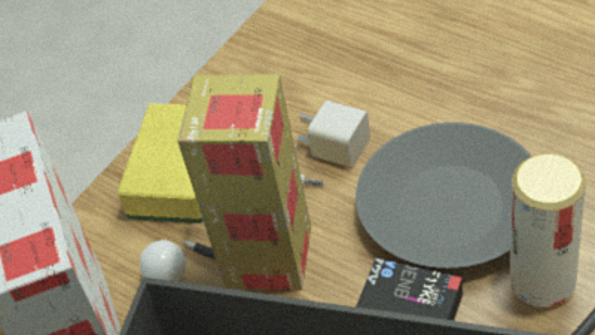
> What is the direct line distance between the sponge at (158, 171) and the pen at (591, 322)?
39.6 cm.
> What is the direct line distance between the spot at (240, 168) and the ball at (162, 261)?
15.1 cm.
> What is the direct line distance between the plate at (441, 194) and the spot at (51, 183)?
35.4 cm.
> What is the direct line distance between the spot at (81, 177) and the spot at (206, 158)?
123.6 cm.
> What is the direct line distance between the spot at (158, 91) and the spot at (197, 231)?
116.7 cm.
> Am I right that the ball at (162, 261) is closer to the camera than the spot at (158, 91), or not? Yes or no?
Yes.
